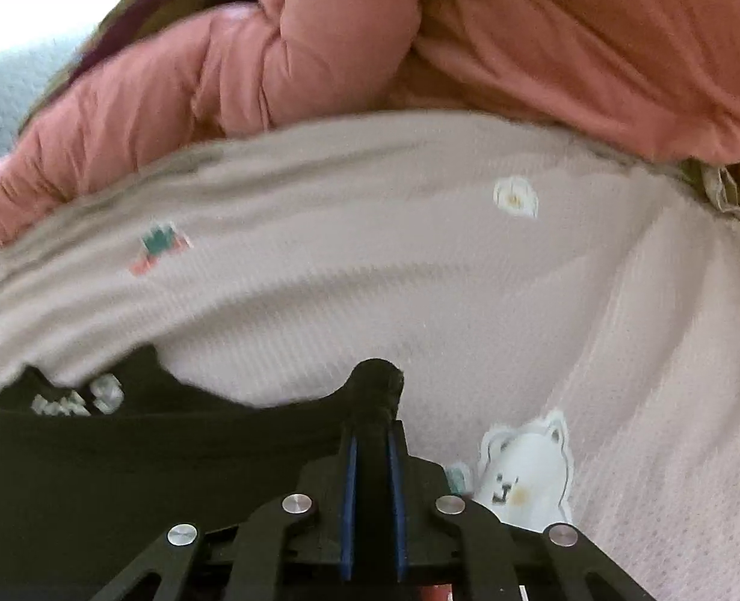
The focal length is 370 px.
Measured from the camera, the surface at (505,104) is 30.6 cm away.
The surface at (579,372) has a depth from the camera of 14.4 cm.
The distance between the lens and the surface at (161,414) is 15.2 cm.
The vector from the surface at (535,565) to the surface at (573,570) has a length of 1.0 cm.
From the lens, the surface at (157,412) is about 15.4 cm away.
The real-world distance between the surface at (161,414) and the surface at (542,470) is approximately 17.1 cm.
